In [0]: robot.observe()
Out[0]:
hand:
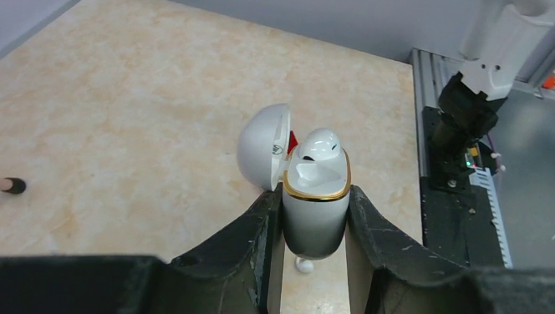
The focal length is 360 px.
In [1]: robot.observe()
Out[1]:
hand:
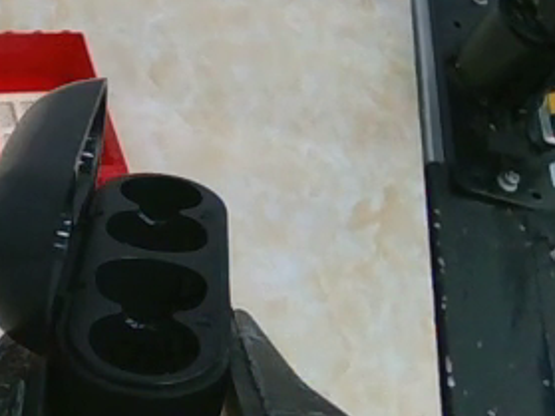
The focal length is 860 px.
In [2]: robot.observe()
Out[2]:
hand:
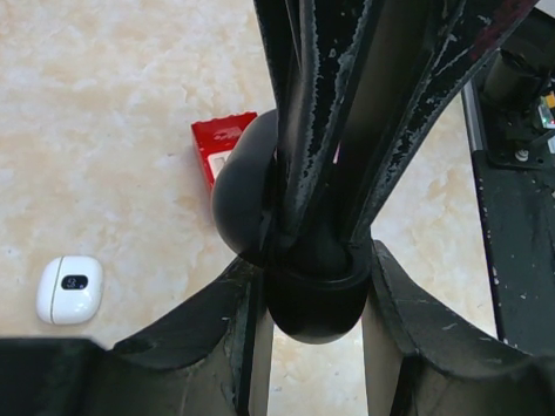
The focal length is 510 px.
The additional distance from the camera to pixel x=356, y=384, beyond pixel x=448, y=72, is 31 cm.
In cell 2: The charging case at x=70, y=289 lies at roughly 40 cm from the camera.
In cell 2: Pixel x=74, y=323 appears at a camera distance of 40 cm.
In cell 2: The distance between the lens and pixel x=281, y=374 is 39 cm.
